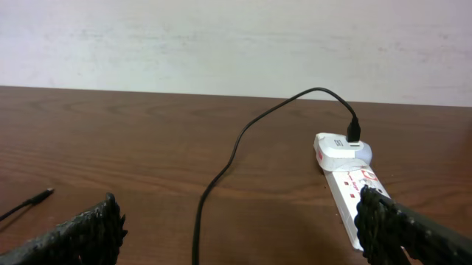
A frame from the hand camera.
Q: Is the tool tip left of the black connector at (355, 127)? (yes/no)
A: Yes
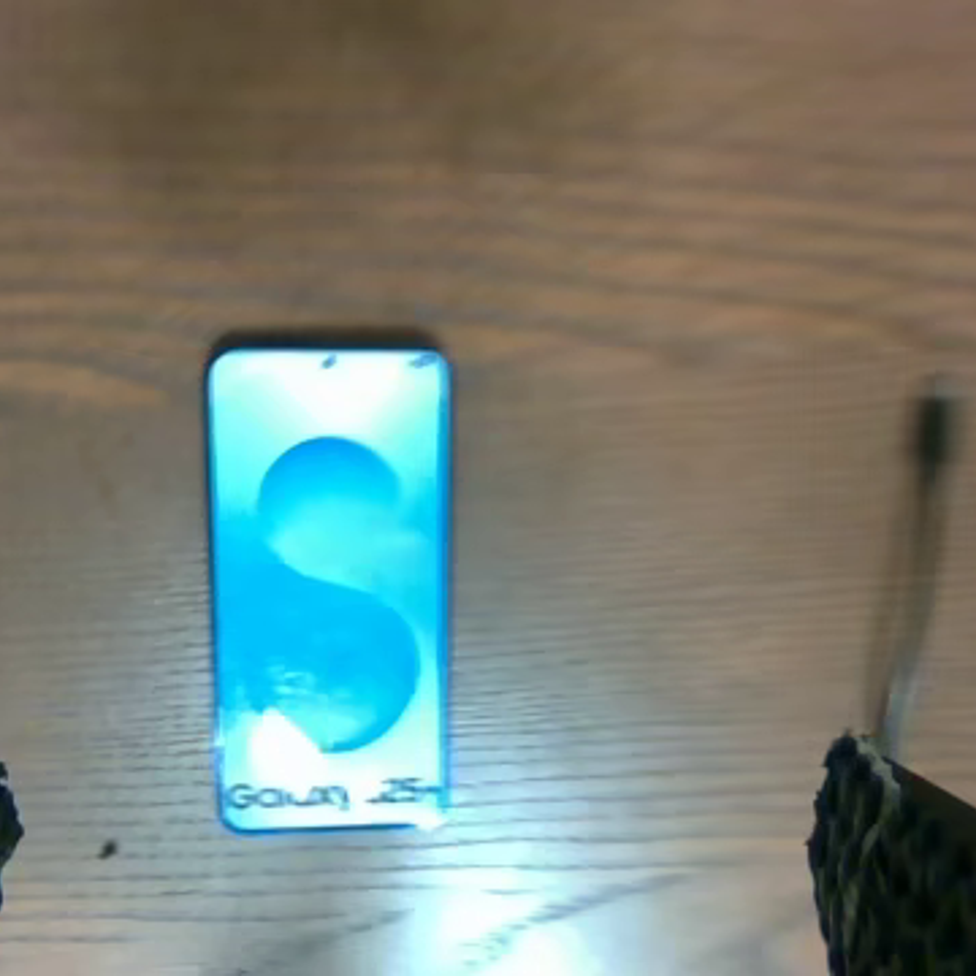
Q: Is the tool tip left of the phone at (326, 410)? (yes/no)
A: No
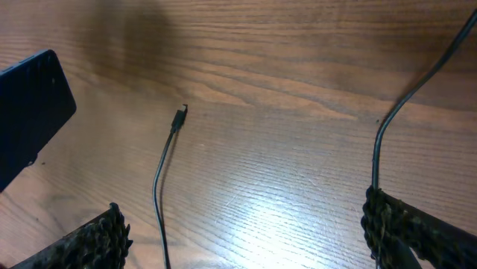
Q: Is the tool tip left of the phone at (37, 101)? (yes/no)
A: No
